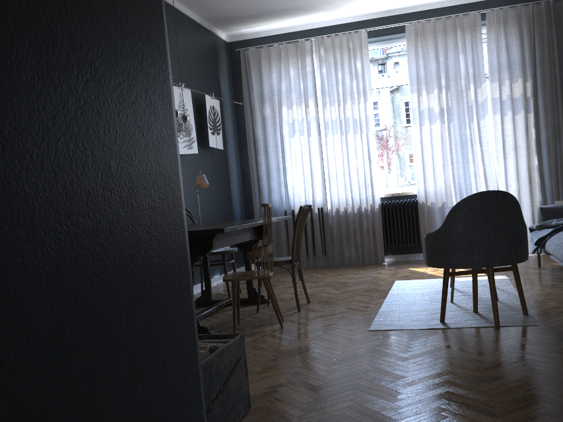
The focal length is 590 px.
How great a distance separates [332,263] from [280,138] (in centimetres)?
167

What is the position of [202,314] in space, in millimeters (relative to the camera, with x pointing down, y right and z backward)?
(786, -602, -4446)

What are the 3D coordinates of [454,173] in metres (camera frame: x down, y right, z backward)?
(-0.44, 1.99, -6.69)

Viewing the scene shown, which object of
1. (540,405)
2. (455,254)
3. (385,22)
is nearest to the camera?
(540,405)

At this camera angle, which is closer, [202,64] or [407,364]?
[407,364]

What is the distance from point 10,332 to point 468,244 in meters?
2.85

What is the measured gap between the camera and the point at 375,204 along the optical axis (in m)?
6.96

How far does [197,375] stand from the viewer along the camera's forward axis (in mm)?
1779

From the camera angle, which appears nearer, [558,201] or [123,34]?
[123,34]

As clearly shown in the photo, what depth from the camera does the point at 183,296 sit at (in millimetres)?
1737

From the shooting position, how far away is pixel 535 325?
3.34 meters

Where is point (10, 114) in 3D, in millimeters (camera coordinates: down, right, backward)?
(-180, -505, -1119)

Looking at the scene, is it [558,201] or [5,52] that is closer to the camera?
[5,52]

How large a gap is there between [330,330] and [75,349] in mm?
2641

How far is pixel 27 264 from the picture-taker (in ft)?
3.68

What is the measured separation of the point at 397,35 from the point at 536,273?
3.41 m

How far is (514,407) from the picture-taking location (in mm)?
2148

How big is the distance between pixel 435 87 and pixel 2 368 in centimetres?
639

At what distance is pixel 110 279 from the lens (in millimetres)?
1380

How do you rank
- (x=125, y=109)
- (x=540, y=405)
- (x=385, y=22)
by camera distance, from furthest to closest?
(x=385, y=22), (x=540, y=405), (x=125, y=109)

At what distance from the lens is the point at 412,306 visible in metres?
4.24

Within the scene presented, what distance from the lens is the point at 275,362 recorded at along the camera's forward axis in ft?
10.2

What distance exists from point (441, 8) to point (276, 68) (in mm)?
2059
